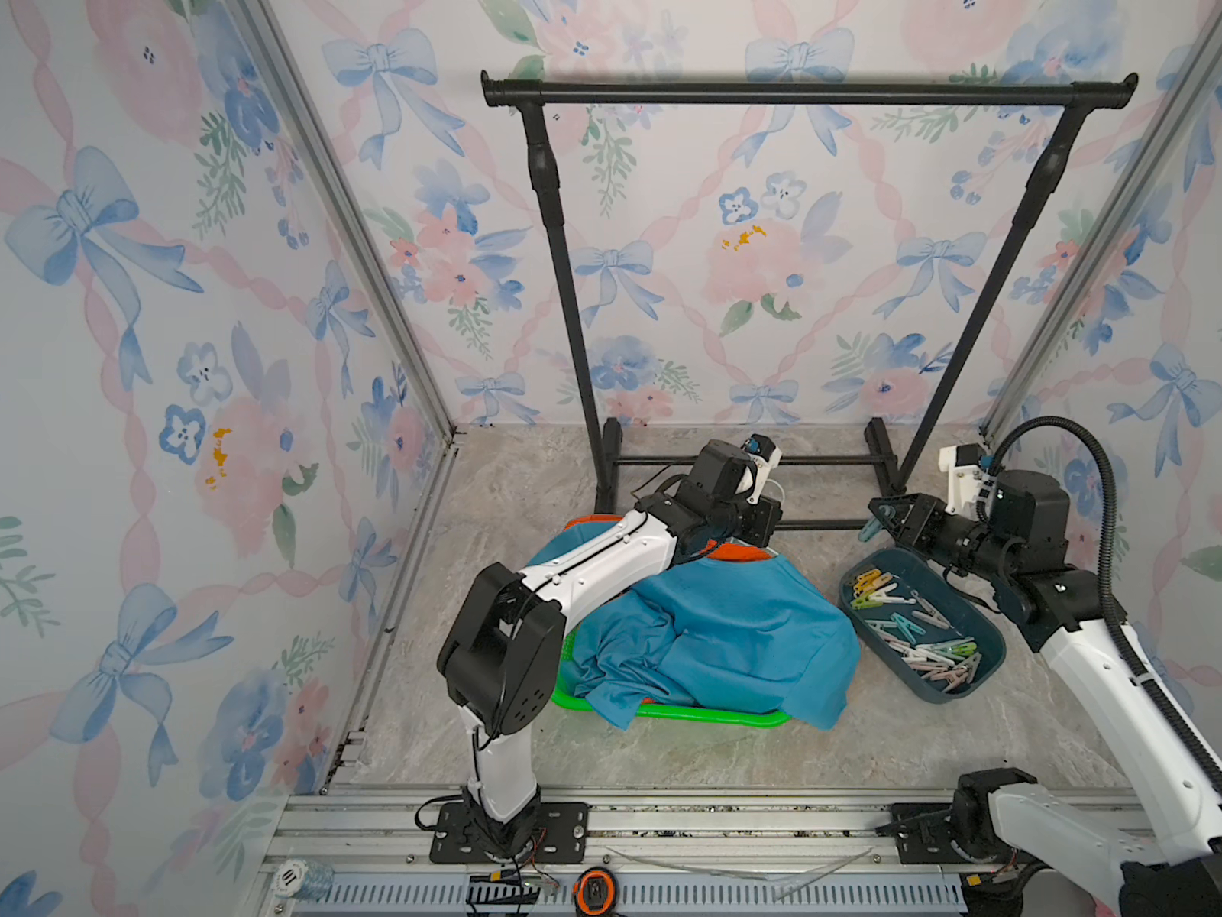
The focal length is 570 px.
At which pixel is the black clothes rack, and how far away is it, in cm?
(888, 481), 110.8 cm
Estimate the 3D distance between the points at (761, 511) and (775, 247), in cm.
47.9
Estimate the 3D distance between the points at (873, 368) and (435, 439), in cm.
94.7
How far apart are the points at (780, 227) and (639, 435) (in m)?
0.498
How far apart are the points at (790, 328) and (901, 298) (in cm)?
20.5
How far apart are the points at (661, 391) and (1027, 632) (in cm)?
83.1
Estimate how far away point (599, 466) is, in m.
1.036
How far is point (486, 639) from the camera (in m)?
0.503
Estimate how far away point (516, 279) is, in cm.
100.7
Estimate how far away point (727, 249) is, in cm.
96.9
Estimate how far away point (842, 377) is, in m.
1.177
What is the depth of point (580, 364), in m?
0.857
